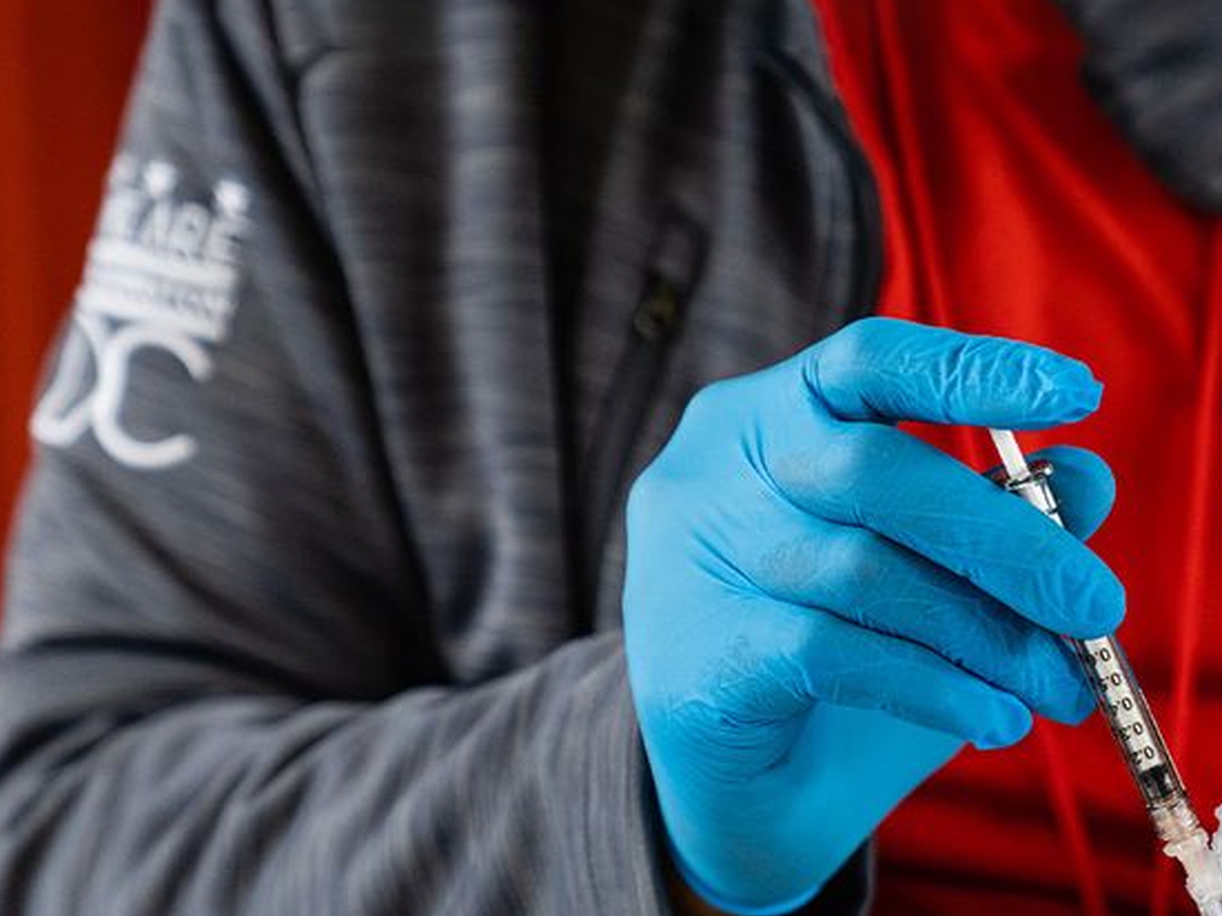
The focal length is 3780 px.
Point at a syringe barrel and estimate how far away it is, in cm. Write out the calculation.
Position in the image: (1112, 677)
Opposite edges: (1030, 464), (1163, 826)
Size in pixels = √((1163 − 1030)² + (826 − 464)²) = 386 px
Physical size ≈ 8.3 cm
Distance = focal length × physical size / size in pixels = 3780 × 8.3 / 386 = 81.3 cm
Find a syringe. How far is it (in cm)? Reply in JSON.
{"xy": [1147, 746], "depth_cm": 81.3}
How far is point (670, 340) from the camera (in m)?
0.981
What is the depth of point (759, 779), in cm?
85.5
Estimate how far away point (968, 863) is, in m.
0.985
